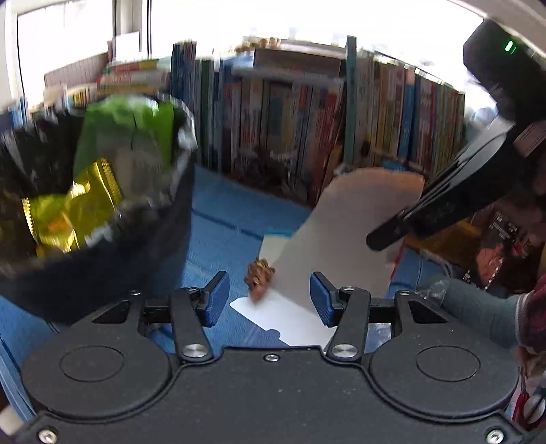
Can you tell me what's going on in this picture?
A black gripper reaches over a blue surface with white paper and a small brown object on it, with a dark bin holding shiny packets on the left and a row of books behind.

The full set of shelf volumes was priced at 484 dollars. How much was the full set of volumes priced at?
484 dollars

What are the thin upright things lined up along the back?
A row of books

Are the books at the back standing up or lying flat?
Most of them are standing upright in a row.

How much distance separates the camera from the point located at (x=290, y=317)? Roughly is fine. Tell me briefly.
Close to 311 mm.

